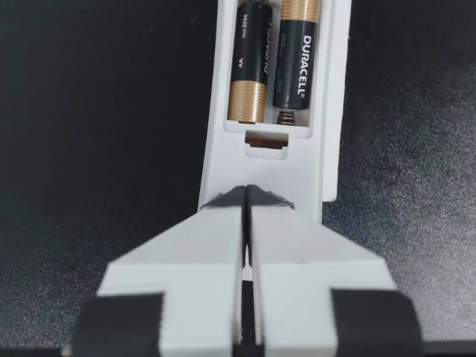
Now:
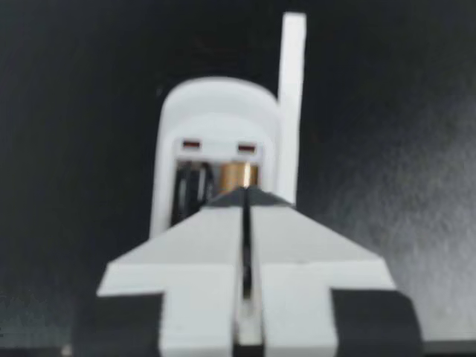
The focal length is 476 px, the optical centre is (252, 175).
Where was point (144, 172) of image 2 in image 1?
[202, 18]
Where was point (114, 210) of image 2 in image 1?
[172, 52]
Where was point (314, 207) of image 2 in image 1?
[365, 55]
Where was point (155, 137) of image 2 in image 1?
out of view
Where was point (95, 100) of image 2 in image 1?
out of view
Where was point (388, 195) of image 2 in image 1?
[437, 47]
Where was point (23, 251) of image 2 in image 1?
[86, 88]
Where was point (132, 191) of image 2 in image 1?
[190, 35]
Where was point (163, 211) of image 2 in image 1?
[226, 37]
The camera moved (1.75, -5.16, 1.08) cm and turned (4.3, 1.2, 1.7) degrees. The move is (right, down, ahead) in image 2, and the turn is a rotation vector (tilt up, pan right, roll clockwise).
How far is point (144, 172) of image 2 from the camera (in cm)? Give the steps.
In image 1: (202, 18)
Lens distortion: small
With the camera's turn undone = (202, 18) rotated by (-4.3, -1.2, -1.7) degrees = (189, 58)
Parallax in y = 58 - 172 = -114 px
Pixels from centre = 58 - 175 = -117 px
Depth = (focal length * move down - pixels from centre * move ahead) / parallax = (476 * (-5.16) - (-117) * 1.08) / (-114) = (-2456.16 - (-126.36)) / (-114) = -2329.8 / (-114) = 20.4 cm
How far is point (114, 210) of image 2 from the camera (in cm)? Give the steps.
In image 1: (172, 52)
Lens distortion: small
With the camera's turn undone = (172, 52) rotated by (-4.3, -1.2, -1.7) degrees = (160, 92)
Parallax in y = 92 - 210 = -118 px
Pixels from centre = 92 - 175 = -83 px
Depth = (focal length * move down - pixels from centre * move ahead) / parallax = (476 * (-5.16) - (-83) * 1.08) / (-118) = (-2456.16 - (-89.64)) / (-118) = -2366.52 / (-118) = 20.1 cm
